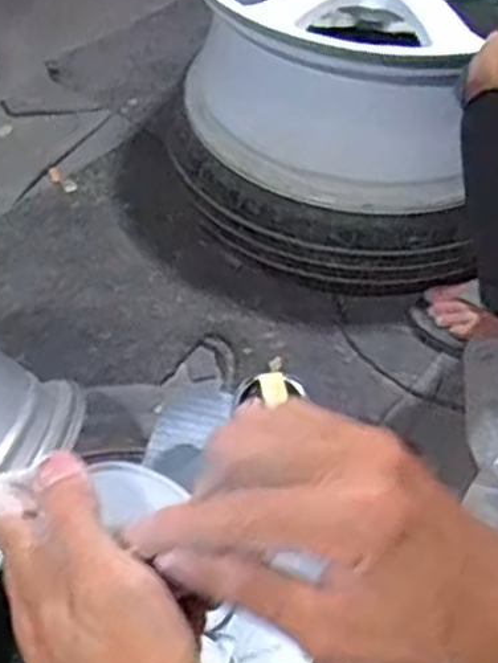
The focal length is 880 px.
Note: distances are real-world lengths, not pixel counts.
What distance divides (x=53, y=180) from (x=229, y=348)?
0.398 metres

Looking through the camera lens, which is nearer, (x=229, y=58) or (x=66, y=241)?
(x=229, y=58)

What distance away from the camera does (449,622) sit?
0.301 m

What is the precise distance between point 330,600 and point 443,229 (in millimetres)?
741

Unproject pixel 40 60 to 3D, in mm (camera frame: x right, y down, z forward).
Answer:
(-339, -443, 1446)

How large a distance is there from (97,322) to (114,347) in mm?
42

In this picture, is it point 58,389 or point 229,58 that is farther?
point 229,58

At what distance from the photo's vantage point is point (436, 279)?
1055 mm

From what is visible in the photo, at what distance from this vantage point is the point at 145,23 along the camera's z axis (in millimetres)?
1516

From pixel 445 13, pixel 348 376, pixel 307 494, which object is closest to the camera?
pixel 307 494

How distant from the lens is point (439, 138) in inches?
37.27

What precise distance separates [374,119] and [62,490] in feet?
2.524

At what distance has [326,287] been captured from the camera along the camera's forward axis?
1114mm

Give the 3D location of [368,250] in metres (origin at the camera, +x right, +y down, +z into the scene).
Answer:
(0.143, -0.096, 1.045)

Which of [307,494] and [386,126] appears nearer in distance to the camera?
[307,494]

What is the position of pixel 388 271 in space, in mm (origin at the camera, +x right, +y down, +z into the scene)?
(169, -72, 1062)

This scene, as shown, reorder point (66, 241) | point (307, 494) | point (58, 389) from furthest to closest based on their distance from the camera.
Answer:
point (66, 241)
point (58, 389)
point (307, 494)

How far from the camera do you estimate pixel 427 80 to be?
879mm

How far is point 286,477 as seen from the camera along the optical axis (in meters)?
0.302

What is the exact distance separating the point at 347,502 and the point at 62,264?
2.954 feet

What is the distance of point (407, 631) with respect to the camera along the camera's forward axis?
300mm

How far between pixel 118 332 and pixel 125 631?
0.808 metres

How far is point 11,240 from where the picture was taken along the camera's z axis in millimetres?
1168
